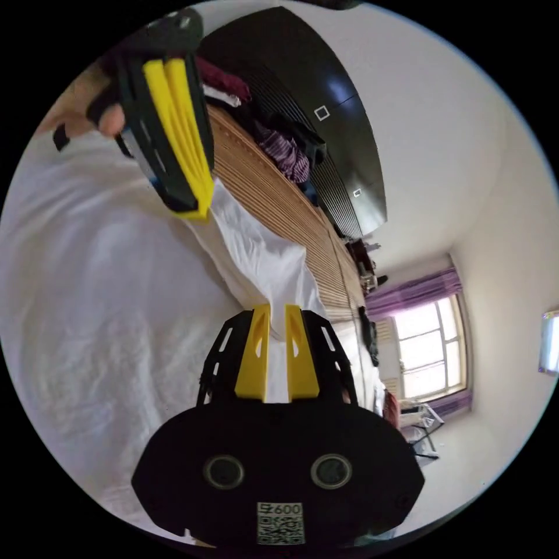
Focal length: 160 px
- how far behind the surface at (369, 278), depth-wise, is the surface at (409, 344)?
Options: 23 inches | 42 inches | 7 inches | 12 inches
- 42 inches
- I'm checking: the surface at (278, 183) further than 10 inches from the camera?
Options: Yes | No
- Yes
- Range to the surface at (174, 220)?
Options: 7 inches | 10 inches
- 7 inches
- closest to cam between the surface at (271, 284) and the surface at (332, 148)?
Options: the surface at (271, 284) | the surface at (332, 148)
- the surface at (271, 284)
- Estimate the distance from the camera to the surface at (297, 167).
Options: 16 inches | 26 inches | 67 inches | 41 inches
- 26 inches
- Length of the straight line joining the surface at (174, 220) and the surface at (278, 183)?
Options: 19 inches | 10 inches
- 19 inches
